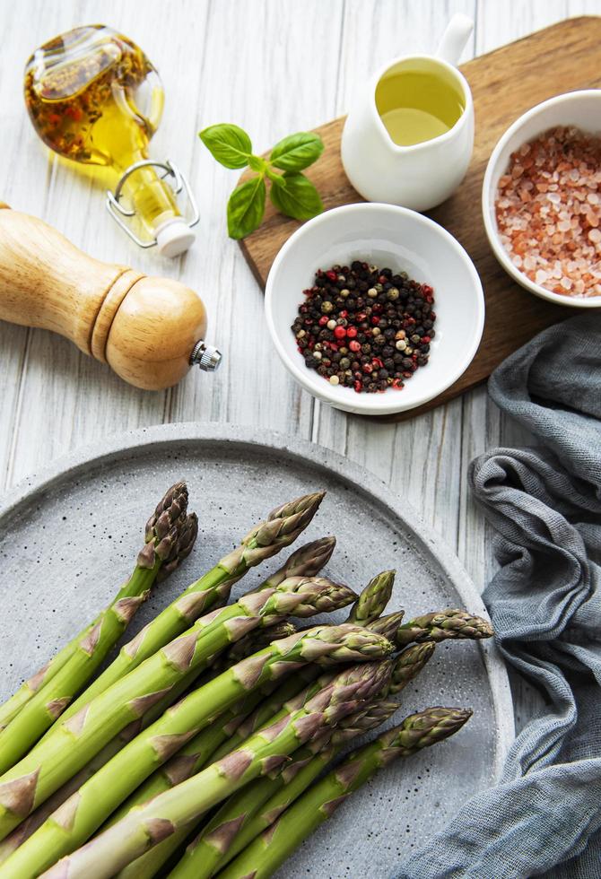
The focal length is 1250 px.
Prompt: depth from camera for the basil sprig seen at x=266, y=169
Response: 600 millimeters.

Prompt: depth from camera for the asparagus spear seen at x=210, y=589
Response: 558 millimeters.

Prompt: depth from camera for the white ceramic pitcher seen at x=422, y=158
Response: 569 millimeters.

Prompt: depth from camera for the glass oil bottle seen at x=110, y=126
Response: 615 millimeters.

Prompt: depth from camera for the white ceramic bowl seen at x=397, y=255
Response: 613 millimeters.

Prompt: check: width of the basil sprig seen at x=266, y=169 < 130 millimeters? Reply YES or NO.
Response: YES.

